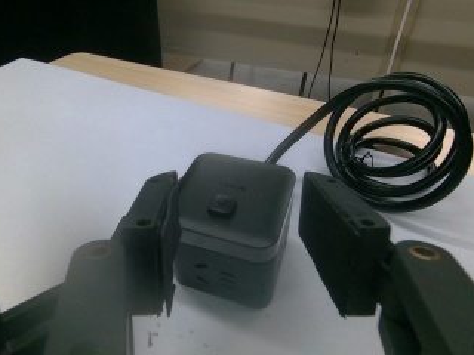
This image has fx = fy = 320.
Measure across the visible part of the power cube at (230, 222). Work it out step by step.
Actual size ≈ 7.8 cm
Opposite edges: (217, 296), (242, 159)
Size in pixels = sqrt((242 - 217)^2 + (296 - 159)^2) = 139 px
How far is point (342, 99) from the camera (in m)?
0.206
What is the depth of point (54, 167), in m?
0.286
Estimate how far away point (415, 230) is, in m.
0.210
